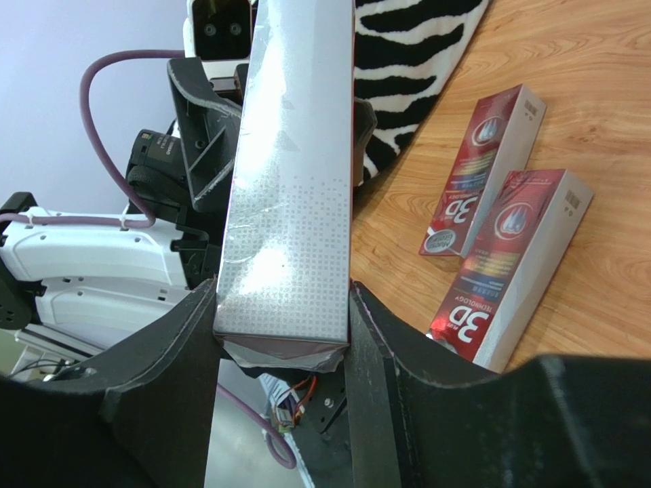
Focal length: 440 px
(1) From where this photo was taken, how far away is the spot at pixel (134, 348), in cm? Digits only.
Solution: 8.7
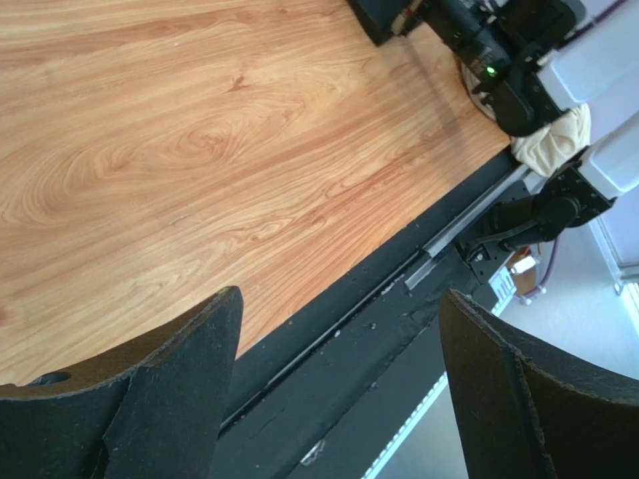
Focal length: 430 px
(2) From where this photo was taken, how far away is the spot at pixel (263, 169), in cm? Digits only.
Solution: 39.6
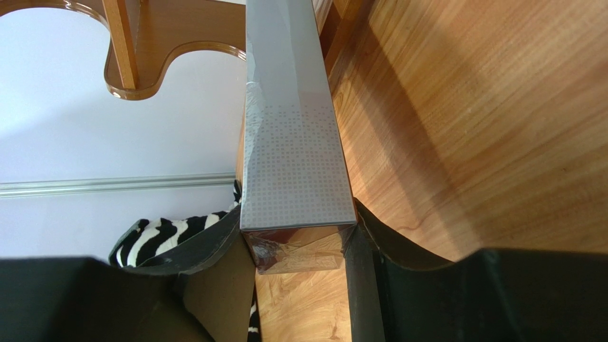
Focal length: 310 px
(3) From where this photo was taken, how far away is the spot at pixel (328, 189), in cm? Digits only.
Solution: 11.1
